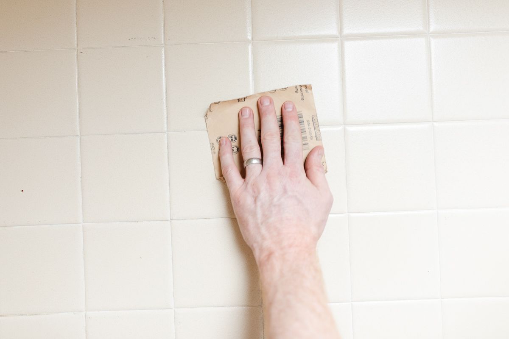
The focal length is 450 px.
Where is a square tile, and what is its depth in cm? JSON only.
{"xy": [390, 167], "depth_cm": 55.7}
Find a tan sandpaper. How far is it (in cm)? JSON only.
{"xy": [230, 129], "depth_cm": 55.3}
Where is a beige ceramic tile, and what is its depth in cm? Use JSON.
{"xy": [394, 256], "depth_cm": 55.6}
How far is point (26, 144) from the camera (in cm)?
56.1
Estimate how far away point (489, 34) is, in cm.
55.9
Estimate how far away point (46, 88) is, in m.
0.561
